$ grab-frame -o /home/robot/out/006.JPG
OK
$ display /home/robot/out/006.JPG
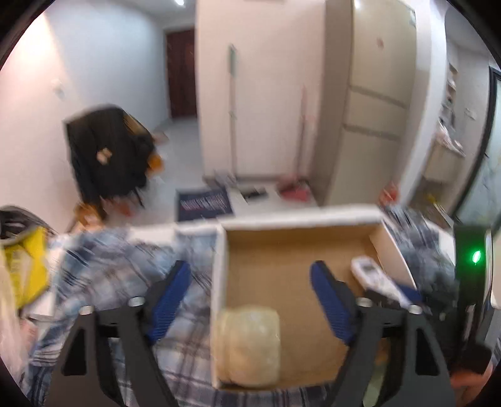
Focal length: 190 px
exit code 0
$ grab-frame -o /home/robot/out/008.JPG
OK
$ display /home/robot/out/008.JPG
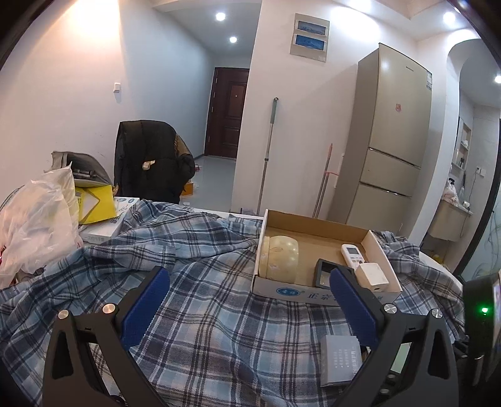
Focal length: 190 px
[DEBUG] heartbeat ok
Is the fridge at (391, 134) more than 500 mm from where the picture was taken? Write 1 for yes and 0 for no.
1

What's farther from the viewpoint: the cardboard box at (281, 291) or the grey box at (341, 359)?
The cardboard box.

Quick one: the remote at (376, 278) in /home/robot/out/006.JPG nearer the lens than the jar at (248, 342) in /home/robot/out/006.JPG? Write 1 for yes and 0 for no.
0

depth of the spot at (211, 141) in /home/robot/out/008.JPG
Roughly 4119 mm.

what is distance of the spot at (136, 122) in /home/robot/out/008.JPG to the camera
Roughly 1116 mm.

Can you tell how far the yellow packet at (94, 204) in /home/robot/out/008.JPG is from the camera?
Roughly 309 mm.

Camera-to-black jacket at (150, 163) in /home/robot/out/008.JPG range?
Roughly 1210 mm.

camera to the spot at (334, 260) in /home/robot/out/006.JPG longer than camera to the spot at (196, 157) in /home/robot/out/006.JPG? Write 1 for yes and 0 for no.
0

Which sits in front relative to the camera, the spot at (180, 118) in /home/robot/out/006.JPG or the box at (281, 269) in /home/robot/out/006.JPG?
The box at (281, 269) in /home/robot/out/006.JPG.

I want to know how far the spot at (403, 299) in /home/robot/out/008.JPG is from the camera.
Roughly 238 mm.

